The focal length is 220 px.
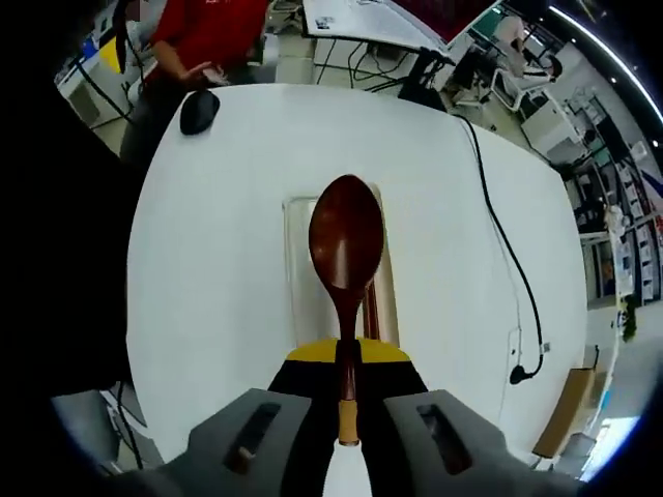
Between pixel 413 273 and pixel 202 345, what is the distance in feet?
0.860

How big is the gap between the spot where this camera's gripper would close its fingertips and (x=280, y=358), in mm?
125

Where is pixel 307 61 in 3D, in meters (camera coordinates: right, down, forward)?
(-0.311, -1.634, 1.451)

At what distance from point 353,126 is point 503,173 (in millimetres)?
344

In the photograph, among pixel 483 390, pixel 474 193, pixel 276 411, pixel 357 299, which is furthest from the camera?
pixel 474 193

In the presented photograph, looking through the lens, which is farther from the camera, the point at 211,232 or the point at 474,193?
the point at 474,193

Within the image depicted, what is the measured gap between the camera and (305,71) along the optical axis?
1392 millimetres

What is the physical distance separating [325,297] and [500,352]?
0.302 metres

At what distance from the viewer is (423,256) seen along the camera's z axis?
0.266m

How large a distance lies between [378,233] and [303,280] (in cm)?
13.3

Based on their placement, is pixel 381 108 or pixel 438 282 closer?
pixel 438 282

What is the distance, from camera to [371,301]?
0.228m

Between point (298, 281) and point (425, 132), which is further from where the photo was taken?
point (425, 132)

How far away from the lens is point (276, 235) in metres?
0.236

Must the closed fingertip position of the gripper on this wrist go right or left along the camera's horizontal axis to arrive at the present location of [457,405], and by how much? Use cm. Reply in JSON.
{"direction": "right", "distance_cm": 2.5}

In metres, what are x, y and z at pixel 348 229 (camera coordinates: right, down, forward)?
(0.004, -0.007, 0.118)

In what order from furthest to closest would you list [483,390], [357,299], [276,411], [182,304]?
[483,390] → [182,304] → [357,299] → [276,411]

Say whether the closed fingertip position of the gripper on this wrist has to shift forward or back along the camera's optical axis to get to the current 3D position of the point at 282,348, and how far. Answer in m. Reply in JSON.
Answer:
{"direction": "forward", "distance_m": 0.077}

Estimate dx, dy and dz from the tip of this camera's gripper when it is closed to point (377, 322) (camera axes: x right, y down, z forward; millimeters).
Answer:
(27, 29, 93)

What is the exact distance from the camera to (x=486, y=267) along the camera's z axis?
28.6 centimetres

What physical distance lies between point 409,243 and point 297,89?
315 millimetres

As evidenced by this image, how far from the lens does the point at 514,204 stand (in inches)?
13.63

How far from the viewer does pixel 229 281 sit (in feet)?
0.696

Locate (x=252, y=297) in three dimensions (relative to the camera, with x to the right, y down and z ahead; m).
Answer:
(-0.094, 0.058, 0.213)

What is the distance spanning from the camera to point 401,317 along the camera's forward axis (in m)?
0.239

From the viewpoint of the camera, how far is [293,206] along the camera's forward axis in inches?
9.75

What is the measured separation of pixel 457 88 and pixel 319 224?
240.2 cm
